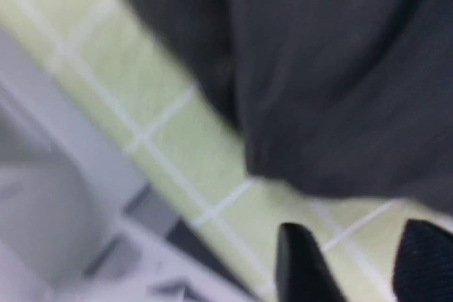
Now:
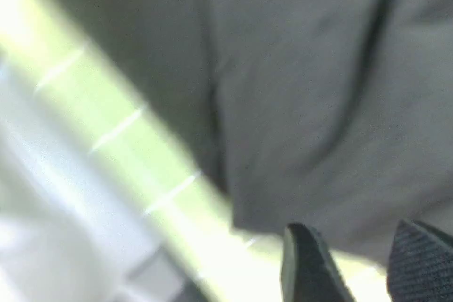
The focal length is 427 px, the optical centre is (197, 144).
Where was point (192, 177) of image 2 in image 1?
[191, 106]
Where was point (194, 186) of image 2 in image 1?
[195, 117]
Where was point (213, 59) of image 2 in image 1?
out of view
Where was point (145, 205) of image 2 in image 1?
[134, 145]
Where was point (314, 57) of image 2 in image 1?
out of view
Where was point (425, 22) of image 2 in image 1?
out of view
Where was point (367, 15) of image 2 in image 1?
out of view
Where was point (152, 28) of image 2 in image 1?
out of view
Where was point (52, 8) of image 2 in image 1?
out of view
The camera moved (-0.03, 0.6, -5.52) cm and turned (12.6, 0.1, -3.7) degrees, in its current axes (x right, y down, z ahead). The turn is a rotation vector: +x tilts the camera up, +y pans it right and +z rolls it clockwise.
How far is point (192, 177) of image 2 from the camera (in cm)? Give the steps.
In image 1: (191, 106)
Lens distortion: small
With the camera's turn undone = (191, 106) rotated by (-12.6, -0.1, 3.7) degrees = (190, 200)
Parallax in y = 200 - 177 = 23 px
Pixels from centre = 200 - 144 = 56 px
Depth = (focal length * move down - pixels from centre * move ahead) / parallax = (427 * 0.6 - 56 * (-5.52)) / 23 = (256.2 - (-309.12)) / 23 = 565.32 / 23 = 24.6 cm
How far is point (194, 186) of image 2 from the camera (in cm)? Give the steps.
In image 1: (195, 117)
Lens distortion: small
With the camera's turn undone = (195, 117) rotated by (-12.6, -0.1, 3.7) degrees = (193, 211)
Parallax in y = 211 - 186 = 25 px
Pixels from centre = 211 - 144 = 67 px
Depth = (focal length * move down - pixels from centre * move ahead) / parallax = (427 * 0.6 - 67 * (-5.52)) / 25 = (256.2 - (-369.84)) / 25 = 626.04 / 25 = 25.0 cm
